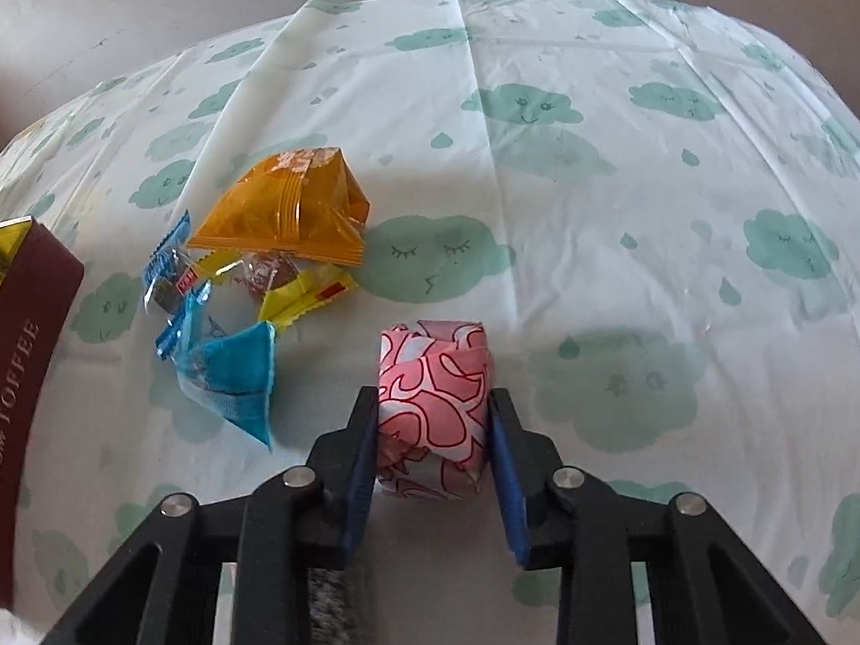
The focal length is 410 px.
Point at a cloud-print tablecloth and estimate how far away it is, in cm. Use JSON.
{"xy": [642, 161], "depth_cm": 18.3}
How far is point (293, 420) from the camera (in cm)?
13.3
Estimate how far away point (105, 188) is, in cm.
23.8
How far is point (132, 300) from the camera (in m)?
0.172
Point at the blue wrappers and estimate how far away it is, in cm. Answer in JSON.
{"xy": [232, 370], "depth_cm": 11.8}
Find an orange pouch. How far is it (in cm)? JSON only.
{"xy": [286, 215], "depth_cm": 14.3}
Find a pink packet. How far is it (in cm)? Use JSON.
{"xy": [434, 397], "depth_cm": 10.5}
